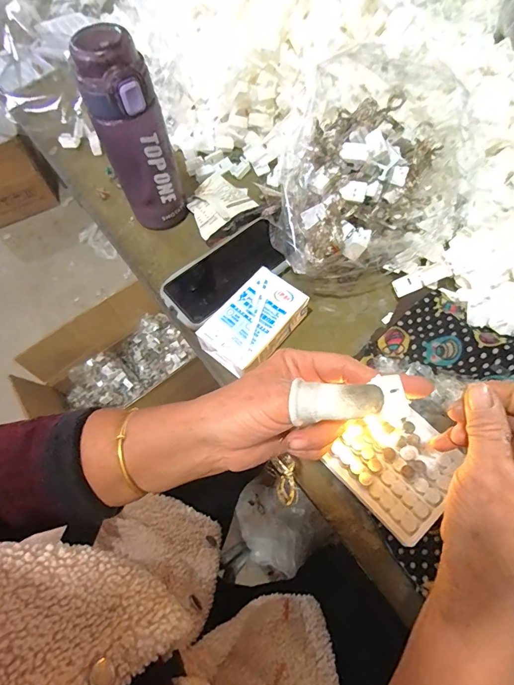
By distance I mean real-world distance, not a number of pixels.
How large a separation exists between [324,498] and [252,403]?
0.545 ft

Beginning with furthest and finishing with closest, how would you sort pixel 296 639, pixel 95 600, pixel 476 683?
pixel 296 639 > pixel 95 600 > pixel 476 683

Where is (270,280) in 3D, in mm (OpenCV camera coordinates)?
(15, -67, 409)

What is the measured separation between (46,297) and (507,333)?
1.382 m

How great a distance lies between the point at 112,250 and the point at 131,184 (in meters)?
1.038

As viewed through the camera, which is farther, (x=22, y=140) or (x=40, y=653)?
(x=22, y=140)

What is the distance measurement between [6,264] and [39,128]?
101.8 centimetres

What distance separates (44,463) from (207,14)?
24.78 inches

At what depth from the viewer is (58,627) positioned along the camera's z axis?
218 millimetres

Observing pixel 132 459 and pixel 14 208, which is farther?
pixel 14 208

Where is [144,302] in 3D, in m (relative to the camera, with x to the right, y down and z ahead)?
(-0.295, -0.105, 1.002)

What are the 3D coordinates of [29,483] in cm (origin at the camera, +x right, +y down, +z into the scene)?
(-16.2, 10.1, 27.2)

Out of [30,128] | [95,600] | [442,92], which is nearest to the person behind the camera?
[95,600]

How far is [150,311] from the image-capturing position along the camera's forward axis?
3.364ft

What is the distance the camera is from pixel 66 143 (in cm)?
57.9

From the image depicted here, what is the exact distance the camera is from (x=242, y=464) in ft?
0.874

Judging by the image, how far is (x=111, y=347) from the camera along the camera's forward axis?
1.033 meters

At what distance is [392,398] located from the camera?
23.8 cm

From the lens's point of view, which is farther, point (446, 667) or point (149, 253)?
point (149, 253)

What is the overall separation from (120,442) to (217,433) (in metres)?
0.075

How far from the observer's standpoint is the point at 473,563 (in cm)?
21.1

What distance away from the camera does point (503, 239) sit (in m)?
0.419

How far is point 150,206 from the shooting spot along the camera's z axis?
0.469 metres
